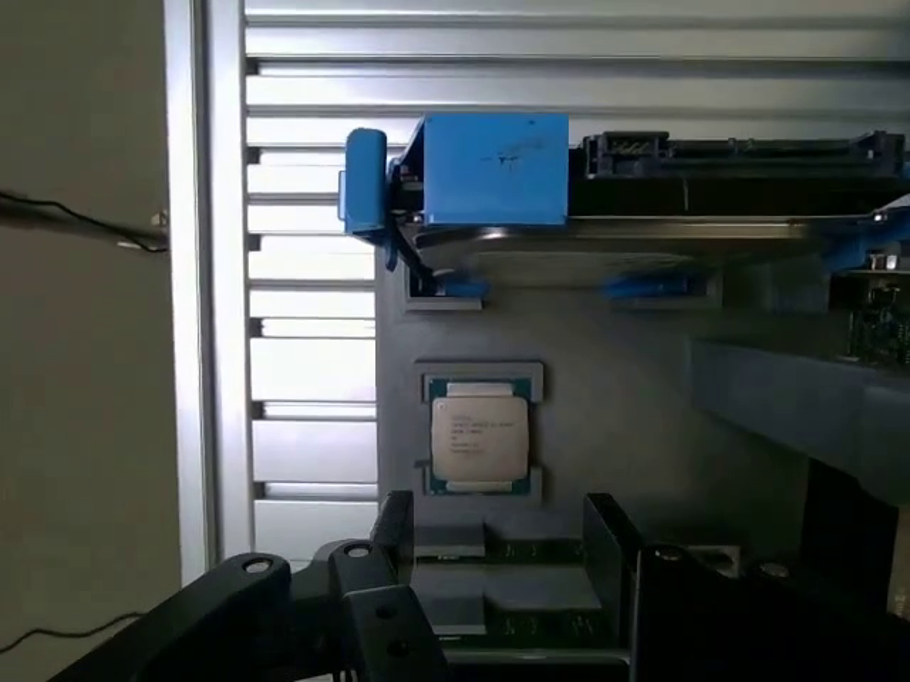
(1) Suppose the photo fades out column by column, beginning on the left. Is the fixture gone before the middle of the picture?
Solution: No
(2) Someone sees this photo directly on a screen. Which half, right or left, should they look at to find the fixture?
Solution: Right
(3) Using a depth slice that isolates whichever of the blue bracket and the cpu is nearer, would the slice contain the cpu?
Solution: No
